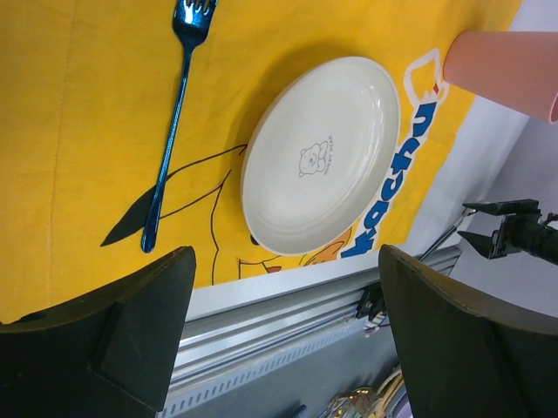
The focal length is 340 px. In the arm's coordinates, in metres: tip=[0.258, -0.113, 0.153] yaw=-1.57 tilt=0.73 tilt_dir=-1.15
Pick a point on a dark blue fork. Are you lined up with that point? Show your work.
Dark blue fork: at (193, 16)
Spot straight below the gripper: (165, 153)
Gap right in the picture ≈ 0.034 m
Gap up in the picture ≈ 0.083 m
Picture right, in the arm's axes = (cos(yaw), sin(yaw)) = (cos(-1.57), sin(-1.57)) = (0.001, -1.000)
Picture up, in the arm's axes = (-sin(yaw), cos(yaw)) = (1.000, 0.001)
Move = gap right * picture right + gap up * picture up = 0.034 * (0.001, -1.000) + 0.083 * (1.000, 0.001) = (0.083, -0.034) m
Goal = tip + move = (0.258, -0.113) + (0.083, -0.034) = (0.341, -0.147) m
Distance to move = sqrt(0.083^2 + (-0.034)^2) = 0.090 m
Lined up (within 0.02 m)? 0.090 >= 0.02, so no
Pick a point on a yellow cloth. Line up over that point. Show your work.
Yellow cloth: at (91, 65)
Spot straight below the gripper: (165, 153)
Gap right in the picture ≈ -0.030 m
Gap up in the picture ≈ 0.063 m
Picture right, in the arm's axes = (cos(yaw), sin(yaw)) = (cos(-1.57), sin(-1.57)) = (0.001, -1.000)
Picture up, in the arm's axes = (-sin(yaw), cos(yaw)) = (1.000, 0.001)
Move = gap right * picture right + gap up * picture up = -0.030 * (0.001, -1.000) + 0.063 * (1.000, 0.001) = (0.063, 0.030) m
Goal = tip + move = (0.258, -0.113) + (0.063, 0.030) = (0.321, -0.083) m
Distance to move = sqrt(0.063^2 + 0.030^2) = 0.070 m
Lined up already (within 0.02 m)? 0.070 >= 0.02, so no
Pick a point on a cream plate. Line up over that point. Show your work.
Cream plate: at (320, 151)
Spot straight below the gripper: (165, 153)
Gap right in the picture ≈ 0.150 m
Gap up in the picture ≈ -0.042 m
Picture right, in the arm's axes = (cos(yaw), sin(yaw)) = (cos(-1.57), sin(-1.57)) = (0.001, -1.000)
Picture up, in the arm's axes = (-sin(yaw), cos(yaw)) = (1.000, 0.001)
Move = gap right * picture right + gap up * picture up = 0.150 * (0.001, -1.000) + (-0.042) * (1.000, 0.001) = (-0.042, -0.150) m
Goal = tip + move = (0.258, -0.113) + (-0.042, -0.150) = (0.216, -0.263) m
Distance to move = sqrt((-0.042)^2 + (-0.150)^2) = 0.156 m
Lined up already (within 0.02 m)? 0.156 >= 0.02, so no
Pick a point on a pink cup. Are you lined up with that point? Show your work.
Pink cup: at (506, 67)
Spot straight below the gripper: (165, 153)
Gap right in the picture ≈ 0.345 m
Gap up in the picture ≈ 0.023 m
Picture right, in the arm's axes = (cos(yaw), sin(yaw)) = (cos(-1.57), sin(-1.57)) = (0.001, -1.000)
Picture up, in the arm's axes = (-sin(yaw), cos(yaw)) = (1.000, 0.001)
Move = gap right * picture right + gap up * picture up = 0.345 * (0.001, -1.000) + 0.023 * (1.000, 0.001) = (0.023, -0.345) m
Goal = tip + move = (0.258, -0.113) + (0.023, -0.345) = (0.281, -0.458) m
Distance to move = sqrt(0.023^2 + (-0.345)^2) = 0.346 m
Lined up (within 0.02 m)? 0.346 >= 0.02, so no
